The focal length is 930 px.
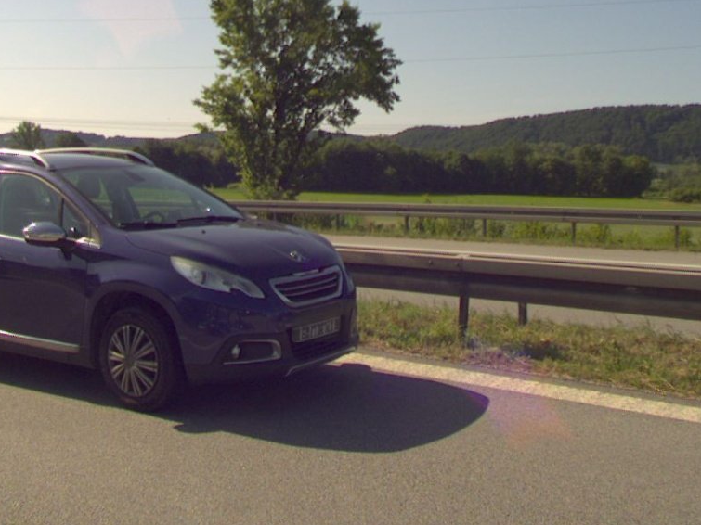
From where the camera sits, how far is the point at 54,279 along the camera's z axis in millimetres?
5583

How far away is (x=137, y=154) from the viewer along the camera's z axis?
6878 millimetres

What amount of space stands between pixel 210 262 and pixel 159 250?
1.08 ft

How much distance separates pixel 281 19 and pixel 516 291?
76.6ft

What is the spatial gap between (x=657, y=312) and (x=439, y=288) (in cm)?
155

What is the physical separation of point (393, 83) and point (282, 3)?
4567mm

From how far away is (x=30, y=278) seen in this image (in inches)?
226

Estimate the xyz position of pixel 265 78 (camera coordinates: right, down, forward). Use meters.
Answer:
(-2.79, -5.88, 30.10)

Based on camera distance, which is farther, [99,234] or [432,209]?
[432,209]

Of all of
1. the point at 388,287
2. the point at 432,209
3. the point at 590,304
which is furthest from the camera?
the point at 432,209

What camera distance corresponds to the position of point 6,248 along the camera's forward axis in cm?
588

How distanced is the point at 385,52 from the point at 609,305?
78.5ft

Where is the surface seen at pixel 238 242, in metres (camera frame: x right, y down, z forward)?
(-0.67, -0.11, 5.51)

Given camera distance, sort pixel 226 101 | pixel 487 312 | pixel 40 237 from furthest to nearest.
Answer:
pixel 226 101 → pixel 487 312 → pixel 40 237

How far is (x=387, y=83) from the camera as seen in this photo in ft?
103

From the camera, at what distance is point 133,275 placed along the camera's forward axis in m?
5.30

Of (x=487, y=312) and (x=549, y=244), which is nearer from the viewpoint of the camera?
(x=487, y=312)

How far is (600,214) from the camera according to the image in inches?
795

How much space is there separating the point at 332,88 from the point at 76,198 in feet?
76.5

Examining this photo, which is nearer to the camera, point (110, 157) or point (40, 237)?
point (40, 237)

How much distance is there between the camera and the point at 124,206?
7.26m

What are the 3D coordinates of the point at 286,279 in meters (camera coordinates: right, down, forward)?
(-0.38, 0.10, 5.48)

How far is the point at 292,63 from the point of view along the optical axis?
97.3 ft
